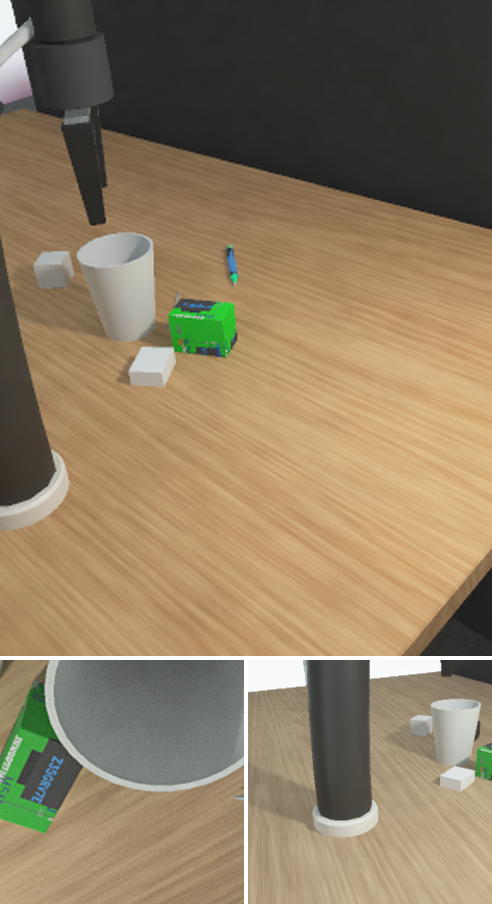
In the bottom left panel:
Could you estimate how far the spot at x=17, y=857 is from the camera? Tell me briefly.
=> I'd say 38.8 centimetres.
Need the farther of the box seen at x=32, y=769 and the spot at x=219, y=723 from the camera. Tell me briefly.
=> The box seen at x=32, y=769 is further away.
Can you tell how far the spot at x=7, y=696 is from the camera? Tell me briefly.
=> I'd estimate 30.1 centimetres.
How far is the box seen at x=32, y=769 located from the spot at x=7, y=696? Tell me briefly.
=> It's about 5.5 centimetres.
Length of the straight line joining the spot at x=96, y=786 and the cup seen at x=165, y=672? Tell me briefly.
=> 11.1 centimetres
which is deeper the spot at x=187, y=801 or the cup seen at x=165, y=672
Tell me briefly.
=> the spot at x=187, y=801
